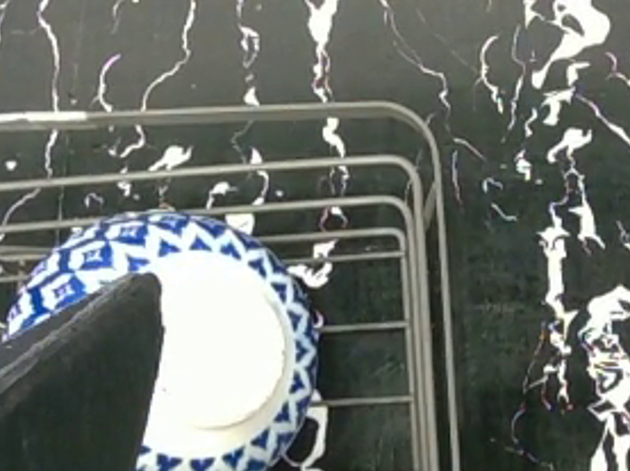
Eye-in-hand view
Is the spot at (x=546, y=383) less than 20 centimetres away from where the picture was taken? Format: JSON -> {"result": false}
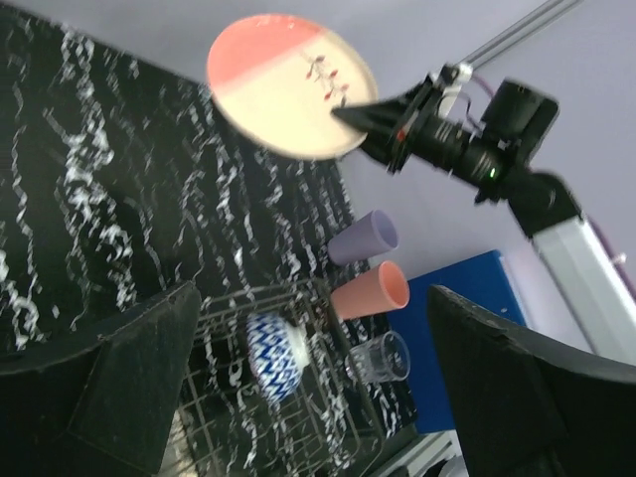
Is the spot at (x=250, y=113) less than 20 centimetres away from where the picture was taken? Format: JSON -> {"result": false}
